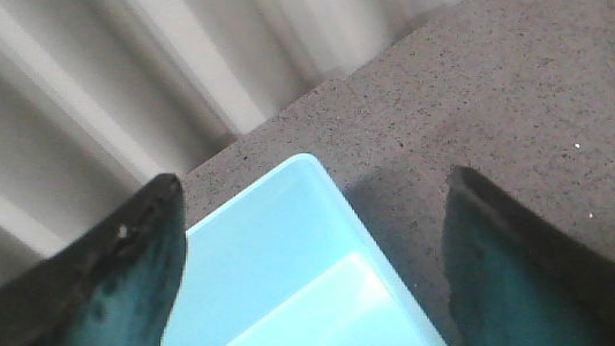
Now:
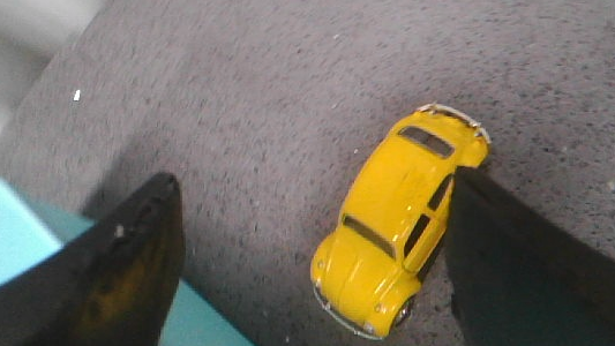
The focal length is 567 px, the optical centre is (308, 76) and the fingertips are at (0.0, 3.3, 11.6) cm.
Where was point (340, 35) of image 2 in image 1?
[613, 156]
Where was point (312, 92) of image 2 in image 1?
[569, 196]
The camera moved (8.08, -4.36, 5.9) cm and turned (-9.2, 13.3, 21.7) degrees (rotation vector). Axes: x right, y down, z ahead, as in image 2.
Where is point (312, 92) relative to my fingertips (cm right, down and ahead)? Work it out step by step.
Same point in image 1: (569, 196)
Lens distortion: small
With the camera's turn undone = (569, 196) rotated by (9.2, -13.3, -21.7) degrees = (430, 27)
Disparity in x = 430 − 312 = 118 px
Pixels from centre = 430 − 308 = 122 px
Depth = (focal length × move right − pixels from centre × move ahead) / disparity = (567 × 8.08 − 122 × 5.9) / 118 = (4581.36 − 719.8) / 118 = 3861.56 / 118 = 32.7 cm
Right of the camera = (x − centre x) × depth / focal length = (312 − 308) × 32.7 / 567 = 0.2 cm
Down from the camera = (y − centre y) × depth / focal length = (92 − 76) × 32.7 / 567 = 0.9 cm
Offset = (right, down, depth) − fingertips = (0.2, 0.9, 32.7) − (0.0, 3.3, 11.6) = (0.2, -2.4, 21.1) cm
Would closing now pinch that exact spot? no
